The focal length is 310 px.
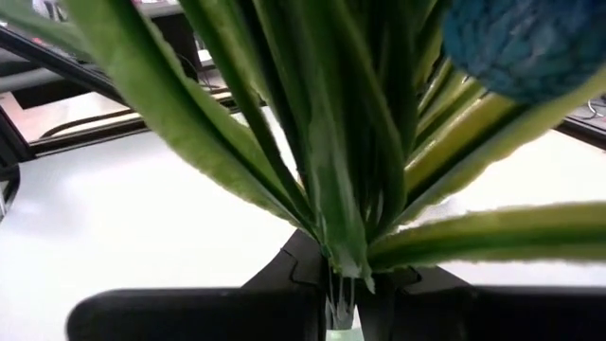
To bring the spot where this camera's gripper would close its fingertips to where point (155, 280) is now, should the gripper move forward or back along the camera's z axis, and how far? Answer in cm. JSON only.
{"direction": "forward", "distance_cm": 17.5}

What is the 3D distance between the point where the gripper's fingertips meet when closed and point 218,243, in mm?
235

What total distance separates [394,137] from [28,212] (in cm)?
47.2

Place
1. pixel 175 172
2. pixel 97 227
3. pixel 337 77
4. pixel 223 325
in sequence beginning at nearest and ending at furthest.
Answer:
pixel 223 325 → pixel 337 77 → pixel 97 227 → pixel 175 172

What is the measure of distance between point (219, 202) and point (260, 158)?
30.4 centimetres

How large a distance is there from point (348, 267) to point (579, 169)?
429 mm

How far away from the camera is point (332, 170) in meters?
0.073

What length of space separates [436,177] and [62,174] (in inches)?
20.47

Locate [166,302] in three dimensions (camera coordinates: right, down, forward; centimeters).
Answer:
(-1.6, 1.5, 3.5)

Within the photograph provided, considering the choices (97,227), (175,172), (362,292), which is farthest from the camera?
(175,172)

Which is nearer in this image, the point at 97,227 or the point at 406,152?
the point at 406,152

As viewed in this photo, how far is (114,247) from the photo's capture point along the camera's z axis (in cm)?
31.9

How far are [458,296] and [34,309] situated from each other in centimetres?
36.0

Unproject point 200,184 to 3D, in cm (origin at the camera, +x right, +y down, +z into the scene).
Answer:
(-13.7, 1.5, 39.5)

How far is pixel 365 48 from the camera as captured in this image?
0.207ft

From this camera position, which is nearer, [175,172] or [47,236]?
[47,236]

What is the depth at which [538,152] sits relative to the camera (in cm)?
40.0

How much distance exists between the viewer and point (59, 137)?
492 millimetres

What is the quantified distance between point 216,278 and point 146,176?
212mm

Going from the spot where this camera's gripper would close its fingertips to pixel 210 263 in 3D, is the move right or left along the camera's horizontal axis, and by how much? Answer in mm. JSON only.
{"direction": "left", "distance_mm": 103}

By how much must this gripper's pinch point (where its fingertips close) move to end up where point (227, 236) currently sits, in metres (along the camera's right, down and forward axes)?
(-0.093, 0.048, 0.212)

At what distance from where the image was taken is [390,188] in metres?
0.075

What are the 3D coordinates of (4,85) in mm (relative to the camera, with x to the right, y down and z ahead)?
(-611, -175, 615)

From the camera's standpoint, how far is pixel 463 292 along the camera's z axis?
0.041 m

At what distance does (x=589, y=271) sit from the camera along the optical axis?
0.857ft

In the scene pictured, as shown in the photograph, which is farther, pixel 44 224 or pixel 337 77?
pixel 44 224

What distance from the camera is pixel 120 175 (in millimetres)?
422
